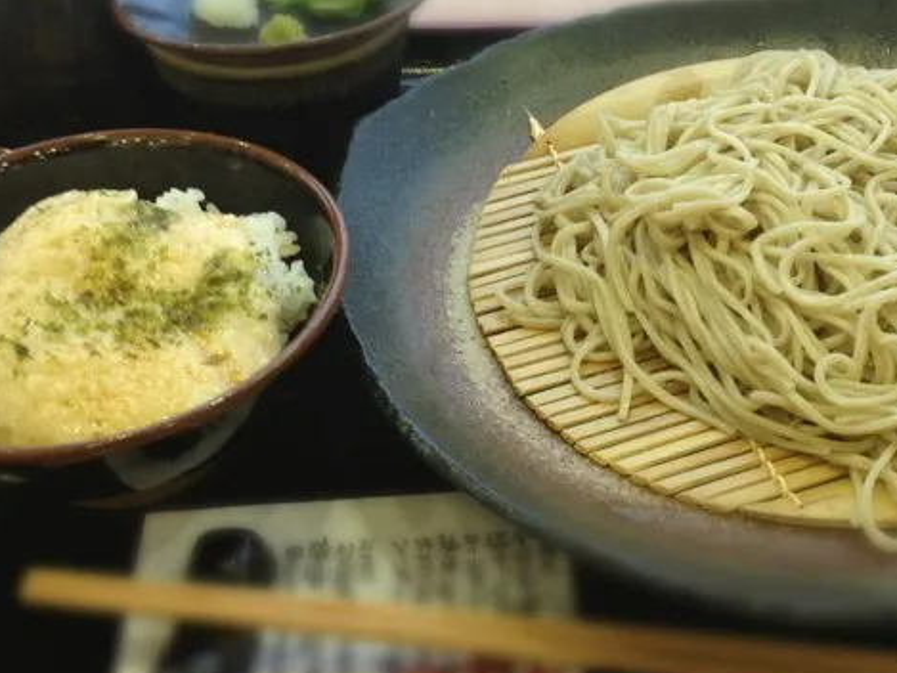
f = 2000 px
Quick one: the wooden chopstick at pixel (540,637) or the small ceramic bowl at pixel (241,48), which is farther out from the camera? The small ceramic bowl
